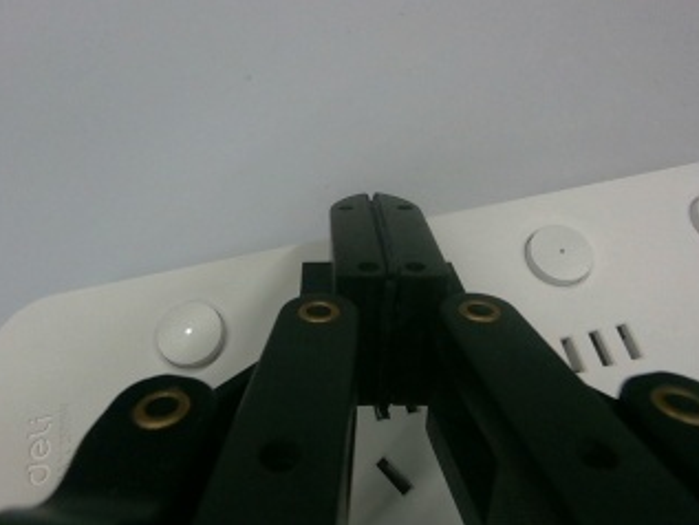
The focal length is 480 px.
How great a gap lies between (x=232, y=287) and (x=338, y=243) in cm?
3.3

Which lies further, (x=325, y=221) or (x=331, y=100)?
(x=331, y=100)

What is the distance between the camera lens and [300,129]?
0.558 ft

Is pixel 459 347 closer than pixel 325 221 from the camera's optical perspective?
Yes

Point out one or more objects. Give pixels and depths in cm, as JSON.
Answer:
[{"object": "round white button", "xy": [190, 331], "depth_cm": 10.5}, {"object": "white power strip", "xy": [642, 285], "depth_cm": 11.0}]

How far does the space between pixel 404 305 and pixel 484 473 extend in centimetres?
2.9

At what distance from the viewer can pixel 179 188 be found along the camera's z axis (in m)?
0.160

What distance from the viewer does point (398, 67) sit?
18.2 cm

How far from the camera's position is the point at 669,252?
0.114 meters

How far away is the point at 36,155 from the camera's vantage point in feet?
0.549

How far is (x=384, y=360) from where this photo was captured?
0.276 feet

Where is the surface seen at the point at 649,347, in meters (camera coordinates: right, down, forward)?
(0.065, 0.018, 0.104)

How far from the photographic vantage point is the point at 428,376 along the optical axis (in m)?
0.083

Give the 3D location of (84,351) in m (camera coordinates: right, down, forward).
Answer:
(-0.059, 0.020, 0.104)

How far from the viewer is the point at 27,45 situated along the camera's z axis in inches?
7.56

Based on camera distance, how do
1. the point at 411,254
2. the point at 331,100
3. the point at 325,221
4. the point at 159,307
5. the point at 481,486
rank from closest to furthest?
the point at 481,486 → the point at 411,254 → the point at 159,307 → the point at 325,221 → the point at 331,100

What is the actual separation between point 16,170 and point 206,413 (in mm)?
153

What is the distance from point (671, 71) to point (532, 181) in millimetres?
77
